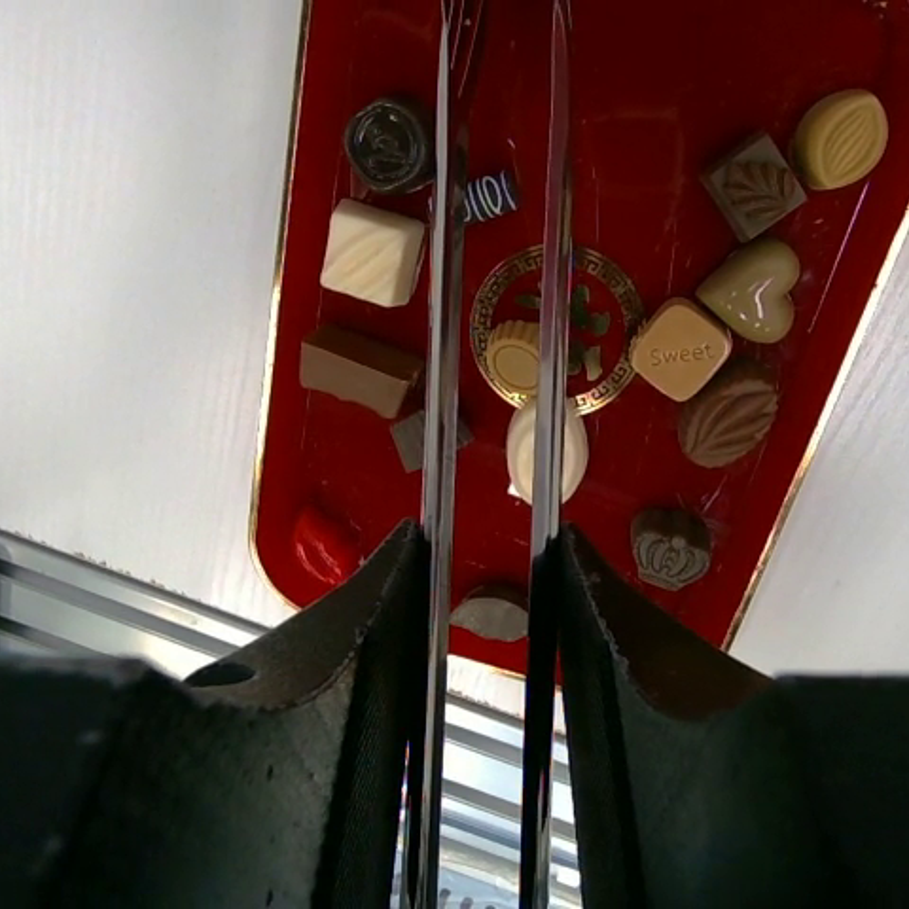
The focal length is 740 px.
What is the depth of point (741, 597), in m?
0.235
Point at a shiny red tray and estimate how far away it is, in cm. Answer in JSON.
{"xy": [678, 80], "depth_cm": 19.9}
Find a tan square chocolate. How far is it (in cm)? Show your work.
Pixel: (682, 345)
Edges: (651, 384), (709, 314)
Apparent span = √((709 - 651)² + (384 - 314)²) = 91 px
Real span ≈ 2.6 cm
Distance from the camera = focal length × real span / apparent span = 740 × 2.6 / 91 = 21.1 cm
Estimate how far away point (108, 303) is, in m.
0.253
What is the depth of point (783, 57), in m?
0.193
